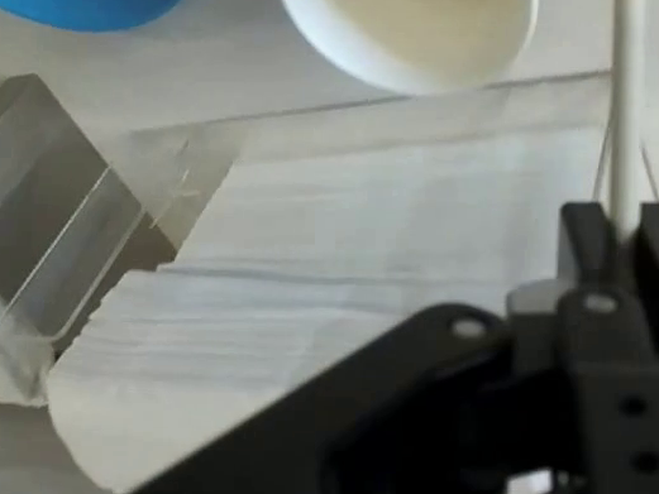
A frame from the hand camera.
Judging from the image, how far is the spot at pixel (122, 428) from the spot at pixel (134, 375) (m)? Reply in plain English.
Answer:
Looks like 0.025m.
From this vantage point, how far off is the spot at pixel (122, 428) (m)? Reply in plain English.
Answer:
I'd estimate 0.431m.
Check whether the distance from the camera to the spot at pixel (254, 65) is below 0.3m. Return a boolean.
Answer:
False
Compute the depth of the spot at pixel (210, 162) in camera coordinates. Measure in m. Reply in plain English.
Answer:
0.579m or so.
